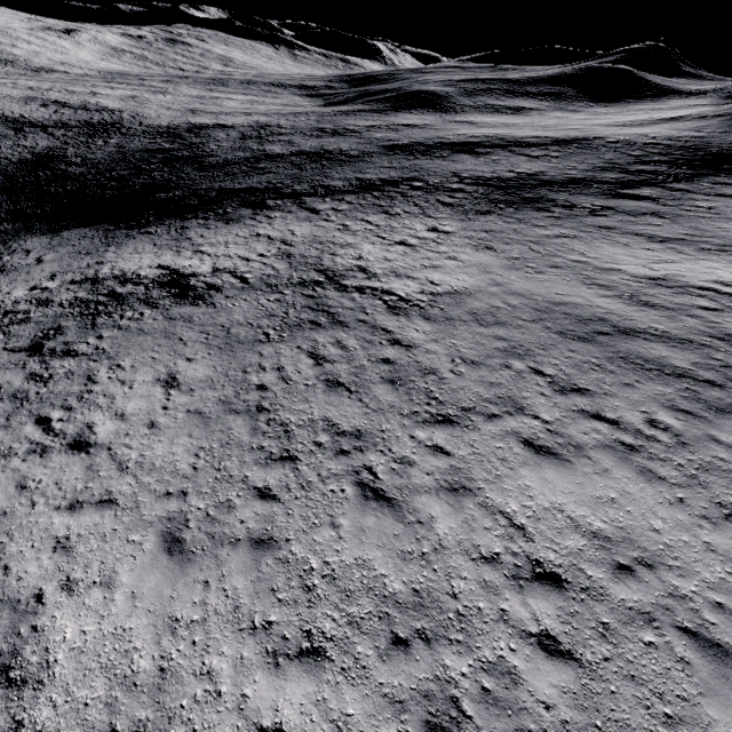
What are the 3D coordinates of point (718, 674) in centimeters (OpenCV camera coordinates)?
(502, 438, 520)

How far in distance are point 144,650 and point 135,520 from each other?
2.76m

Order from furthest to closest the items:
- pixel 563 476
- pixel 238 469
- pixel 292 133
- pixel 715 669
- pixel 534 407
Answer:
pixel 292 133 → pixel 534 407 → pixel 238 469 → pixel 563 476 → pixel 715 669

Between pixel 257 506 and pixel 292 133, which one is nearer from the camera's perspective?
pixel 257 506

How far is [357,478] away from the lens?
330 inches

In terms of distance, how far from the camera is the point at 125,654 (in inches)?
230

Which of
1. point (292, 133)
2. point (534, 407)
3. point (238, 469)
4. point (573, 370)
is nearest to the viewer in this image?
point (238, 469)

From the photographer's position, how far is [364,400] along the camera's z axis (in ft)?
34.9

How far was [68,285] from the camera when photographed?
22.7 metres

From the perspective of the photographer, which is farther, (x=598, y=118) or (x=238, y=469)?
(x=598, y=118)

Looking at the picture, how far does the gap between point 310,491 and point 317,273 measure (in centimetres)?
1337

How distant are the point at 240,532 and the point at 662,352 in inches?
522

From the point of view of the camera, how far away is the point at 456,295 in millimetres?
15844

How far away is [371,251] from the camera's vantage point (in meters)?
21.2

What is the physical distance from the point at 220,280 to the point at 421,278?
424 inches

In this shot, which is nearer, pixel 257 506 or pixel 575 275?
pixel 257 506

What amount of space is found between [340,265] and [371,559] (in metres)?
15.8

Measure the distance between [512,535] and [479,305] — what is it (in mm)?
9926

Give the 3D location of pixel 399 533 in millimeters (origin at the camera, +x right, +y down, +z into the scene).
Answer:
(666, 3307, 7223)

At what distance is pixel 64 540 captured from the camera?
7621 mm

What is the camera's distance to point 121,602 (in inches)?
256

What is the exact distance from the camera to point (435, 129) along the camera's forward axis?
53812 mm

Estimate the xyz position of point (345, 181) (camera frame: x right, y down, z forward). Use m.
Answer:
(-1.96, -18.04, 35.75)
